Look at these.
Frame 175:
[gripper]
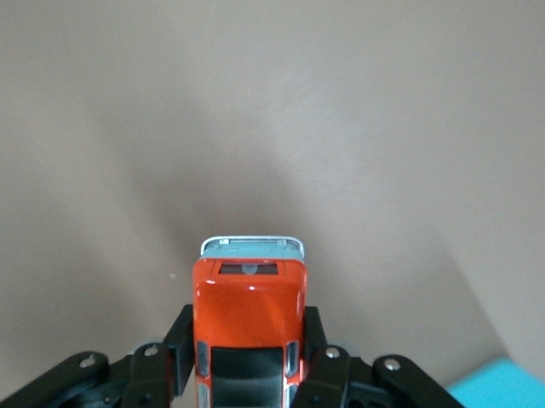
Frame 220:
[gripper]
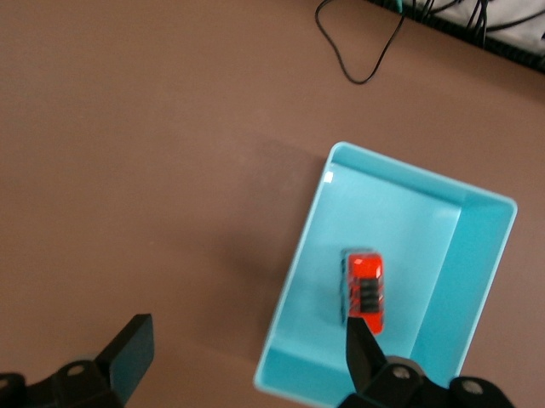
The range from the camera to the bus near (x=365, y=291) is 44.6 centimetres.
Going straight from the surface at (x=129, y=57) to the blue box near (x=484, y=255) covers 57.3 centimetres.
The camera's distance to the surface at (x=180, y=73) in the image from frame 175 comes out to 25.5 centimetres.
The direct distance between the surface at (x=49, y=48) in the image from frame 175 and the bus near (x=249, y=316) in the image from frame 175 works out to 26.6 centimetres.
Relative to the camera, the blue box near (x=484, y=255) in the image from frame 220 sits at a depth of 42.6 centimetres.
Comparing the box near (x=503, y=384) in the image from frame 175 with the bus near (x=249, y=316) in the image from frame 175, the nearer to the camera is the bus.
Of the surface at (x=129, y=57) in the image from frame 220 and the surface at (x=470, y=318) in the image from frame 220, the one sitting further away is the surface at (x=129, y=57) in the image from frame 220.
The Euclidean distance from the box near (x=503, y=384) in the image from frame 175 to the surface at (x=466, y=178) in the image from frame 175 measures 16.6 centimetres.
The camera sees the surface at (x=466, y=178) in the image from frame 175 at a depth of 26.1 centimetres.
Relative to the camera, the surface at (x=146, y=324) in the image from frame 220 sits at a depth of 14.3 centimetres.
